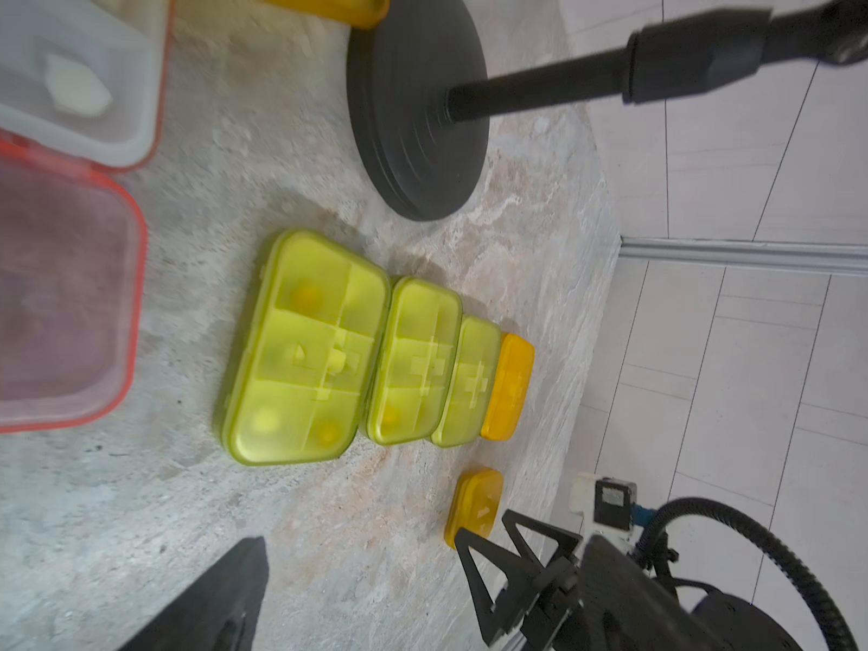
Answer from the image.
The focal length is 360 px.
Question: From the camera's view, to sweep the orange lid at (519,351) away from the gripper, do you sweep to the right? Answer in JSON.
Answer: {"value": "yes"}

Question: After turning this image 90 degrees to the right, is the pink lid at (31,231) in the bottom or top half? Answer in JSON.
Answer: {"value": "top"}

Question: If this photo were converted to a disparity image with closer points shown lighter, which would be lighter, the orange lid at (519,351) or the pink lid at (31,231)? Answer in JSON.
Answer: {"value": "the pink lid"}

Question: If the gripper ignored the item closer to the image's bottom edge, which of the pink lid at (31,231) or the orange lid at (519,351) would it pick? Answer in JSON.
Answer: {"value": "the pink lid"}

Question: Suppose the picture is rotated 270 degrees clockwise. Is the pink lid at (31,231) then in the bottom or top half? Answer in JSON.
Answer: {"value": "bottom"}

